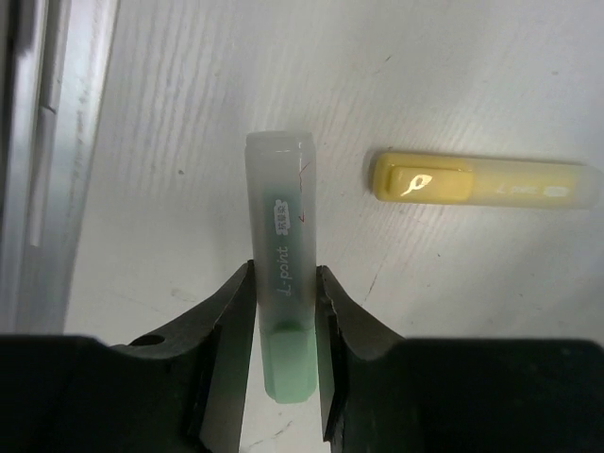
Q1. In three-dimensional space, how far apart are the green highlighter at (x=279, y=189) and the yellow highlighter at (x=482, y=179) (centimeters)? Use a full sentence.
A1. In the real scene, the green highlighter at (x=279, y=189) and the yellow highlighter at (x=482, y=179) are separated by 11 centimeters, point to point.

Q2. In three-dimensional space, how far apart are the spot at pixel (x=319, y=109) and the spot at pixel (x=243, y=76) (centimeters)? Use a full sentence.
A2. In the real scene, the spot at pixel (x=319, y=109) and the spot at pixel (x=243, y=76) are separated by 4 centimeters, point to point.

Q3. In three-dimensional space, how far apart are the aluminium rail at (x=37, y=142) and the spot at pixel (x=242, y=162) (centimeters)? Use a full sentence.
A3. In the real scene, the aluminium rail at (x=37, y=142) and the spot at pixel (x=242, y=162) are separated by 9 centimeters, point to point.

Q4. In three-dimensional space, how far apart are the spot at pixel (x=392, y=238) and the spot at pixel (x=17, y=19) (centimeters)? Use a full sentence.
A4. In the real scene, the spot at pixel (x=392, y=238) and the spot at pixel (x=17, y=19) are separated by 20 centimeters, point to point.

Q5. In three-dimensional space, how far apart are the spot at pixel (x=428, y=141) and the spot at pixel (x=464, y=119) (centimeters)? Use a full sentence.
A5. In the real scene, the spot at pixel (x=428, y=141) and the spot at pixel (x=464, y=119) are separated by 2 centimeters, point to point.

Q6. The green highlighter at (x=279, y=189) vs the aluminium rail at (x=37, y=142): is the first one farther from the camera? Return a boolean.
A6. false

